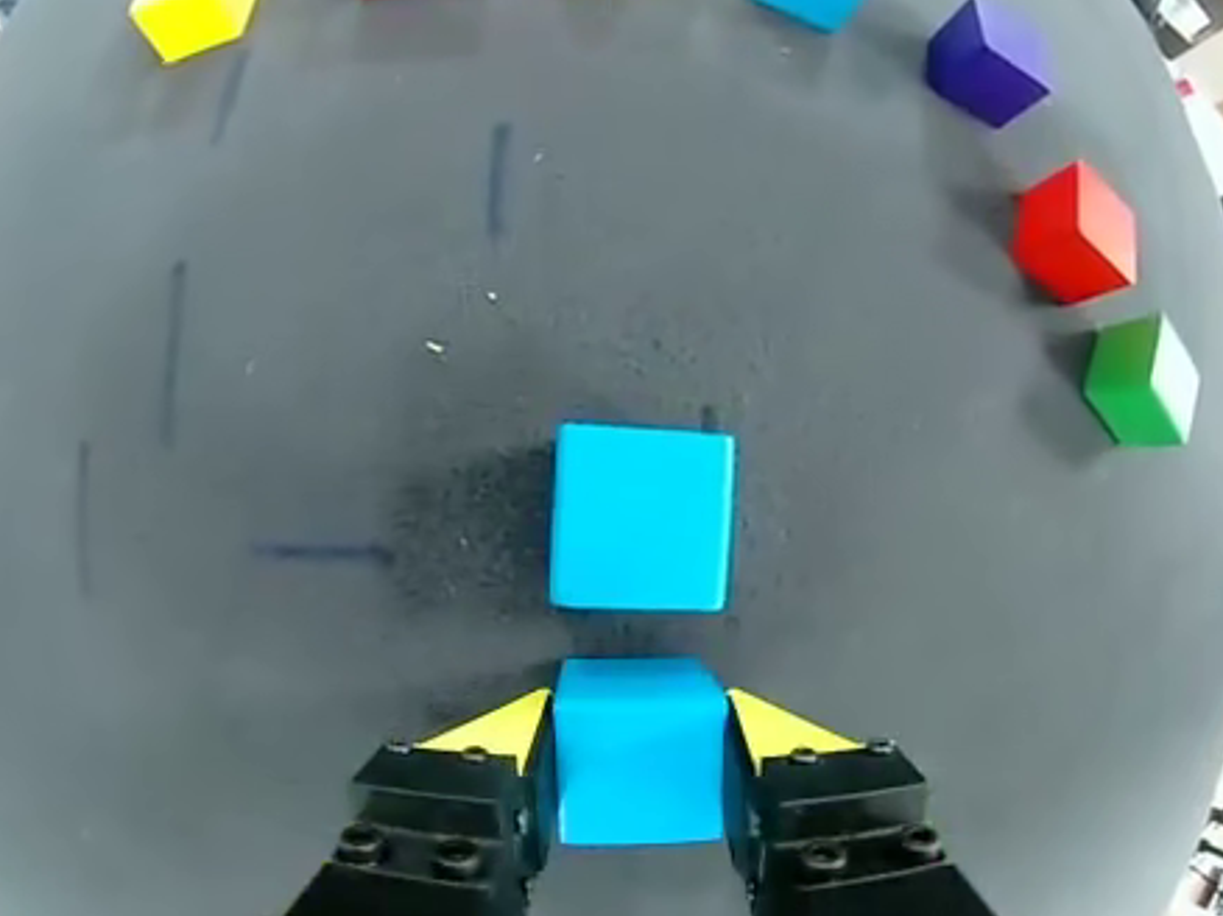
1. If the straddled blue cube near [646, 492] rolls and bumps the red cube near [1073, 252], does the red cube near [1073, 252] get pushed left or right as the camera sees it?
a) left
b) right
b
2. To avoid crossing, the arm entering from the image's right edge should take which object, the red cube near [1073, 252] or the straddled blue cube near [646, 492]?
a) the straddled blue cube
b) the red cube
b
